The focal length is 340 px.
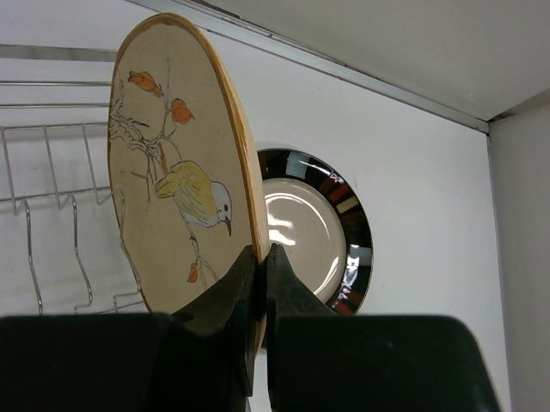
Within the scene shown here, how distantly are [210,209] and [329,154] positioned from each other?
31.0 centimetres

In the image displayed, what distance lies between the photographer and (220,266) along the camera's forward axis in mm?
174

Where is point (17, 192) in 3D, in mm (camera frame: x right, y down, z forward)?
(-228, -14, 296)

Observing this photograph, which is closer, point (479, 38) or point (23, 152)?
point (23, 152)

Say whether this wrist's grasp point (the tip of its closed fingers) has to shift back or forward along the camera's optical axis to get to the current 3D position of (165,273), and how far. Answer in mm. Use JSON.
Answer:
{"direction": "forward", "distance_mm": 78}

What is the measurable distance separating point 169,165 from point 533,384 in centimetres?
65.3

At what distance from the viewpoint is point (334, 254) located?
0.414 meters

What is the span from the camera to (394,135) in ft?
1.694

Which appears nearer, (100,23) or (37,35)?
(37,35)

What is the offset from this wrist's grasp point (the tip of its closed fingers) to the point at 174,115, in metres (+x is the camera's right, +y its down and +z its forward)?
(-0.049, -0.069, 0.031)

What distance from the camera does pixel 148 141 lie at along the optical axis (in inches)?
8.35

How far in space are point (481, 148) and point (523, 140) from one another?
0.084 meters

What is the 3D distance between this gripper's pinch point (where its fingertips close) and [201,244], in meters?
0.053

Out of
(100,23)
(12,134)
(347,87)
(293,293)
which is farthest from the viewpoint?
(347,87)

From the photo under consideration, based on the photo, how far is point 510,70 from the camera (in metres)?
0.521

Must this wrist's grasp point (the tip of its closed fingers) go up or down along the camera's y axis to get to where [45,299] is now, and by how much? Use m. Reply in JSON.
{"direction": "down", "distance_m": 0.060}

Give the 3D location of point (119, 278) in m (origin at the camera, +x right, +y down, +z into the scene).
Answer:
(-0.148, 0.066, 0.317)

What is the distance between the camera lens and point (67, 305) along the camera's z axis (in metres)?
0.295

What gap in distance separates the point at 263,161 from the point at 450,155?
362mm

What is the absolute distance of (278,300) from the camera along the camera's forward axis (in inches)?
3.36

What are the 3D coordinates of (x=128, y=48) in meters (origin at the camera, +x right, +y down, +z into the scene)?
(-0.083, -0.090, 0.190)

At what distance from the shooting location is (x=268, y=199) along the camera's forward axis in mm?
393

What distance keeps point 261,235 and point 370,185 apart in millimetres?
376

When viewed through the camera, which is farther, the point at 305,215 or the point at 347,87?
the point at 347,87

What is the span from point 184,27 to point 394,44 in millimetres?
419

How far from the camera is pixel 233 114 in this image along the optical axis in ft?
0.433

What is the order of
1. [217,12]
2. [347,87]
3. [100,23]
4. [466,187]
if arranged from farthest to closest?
[466,187]
[347,87]
[217,12]
[100,23]
